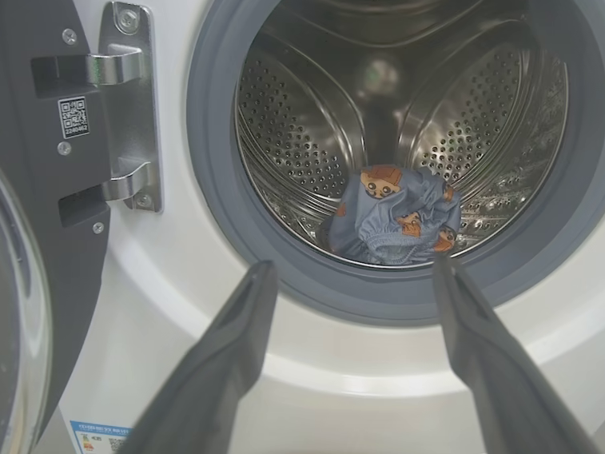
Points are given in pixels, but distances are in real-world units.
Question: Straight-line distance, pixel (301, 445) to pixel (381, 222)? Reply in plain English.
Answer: It's about 24.9 cm.

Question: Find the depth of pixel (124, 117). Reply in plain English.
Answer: Maybe 25.8 cm.

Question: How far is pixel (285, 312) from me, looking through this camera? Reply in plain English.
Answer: Looks like 35.1 cm.

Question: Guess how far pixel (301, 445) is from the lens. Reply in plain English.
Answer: About 42.6 cm.

